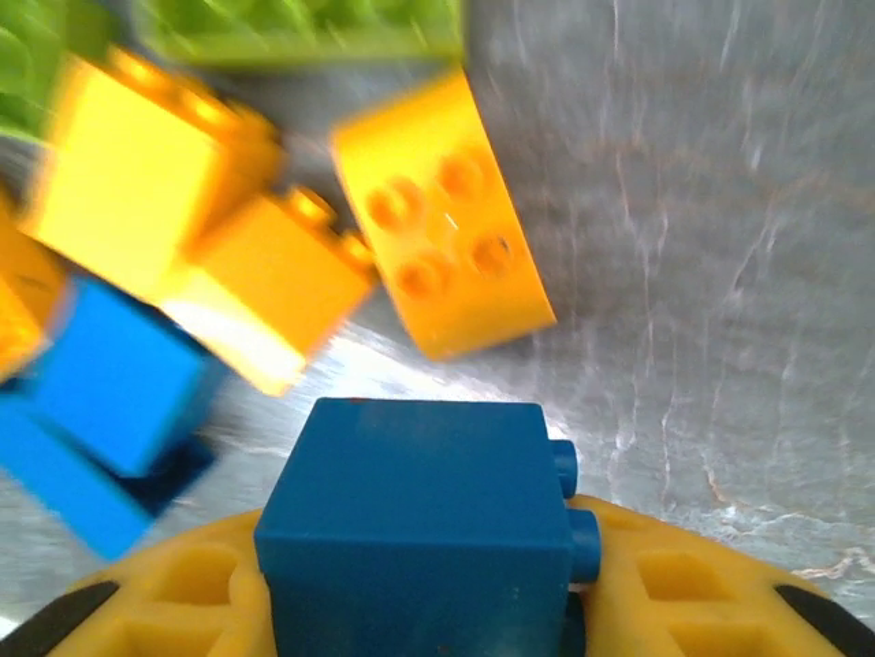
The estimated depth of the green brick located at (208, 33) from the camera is 10.8 cm.
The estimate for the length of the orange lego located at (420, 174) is 5.7 cm.
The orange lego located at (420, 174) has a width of 3.1 cm.
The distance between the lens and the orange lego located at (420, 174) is 11.0 cm.
